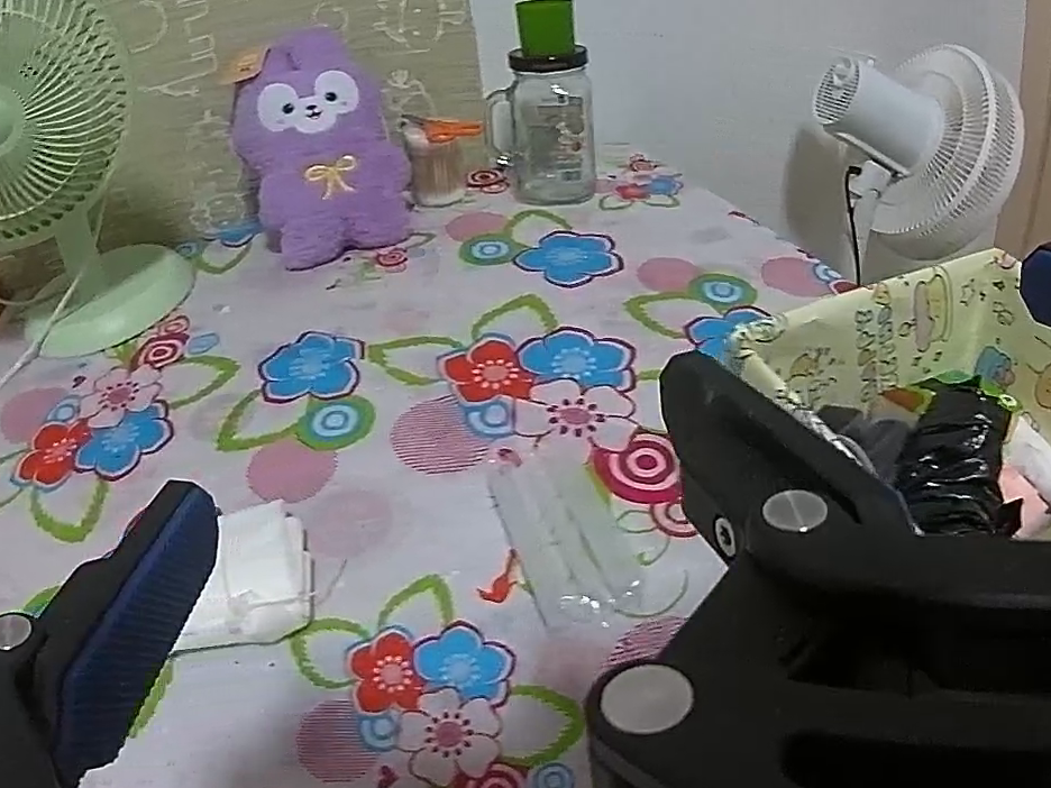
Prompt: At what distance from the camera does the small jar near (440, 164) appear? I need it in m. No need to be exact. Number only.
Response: 0.65

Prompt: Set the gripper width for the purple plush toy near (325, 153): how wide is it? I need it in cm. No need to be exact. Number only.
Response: 13

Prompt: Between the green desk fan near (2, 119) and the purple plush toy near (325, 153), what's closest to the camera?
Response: green desk fan

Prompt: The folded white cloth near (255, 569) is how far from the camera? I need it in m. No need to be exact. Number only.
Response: 0.28

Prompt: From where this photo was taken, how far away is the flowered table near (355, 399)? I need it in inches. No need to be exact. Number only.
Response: 17

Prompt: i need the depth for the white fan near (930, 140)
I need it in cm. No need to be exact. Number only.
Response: 70

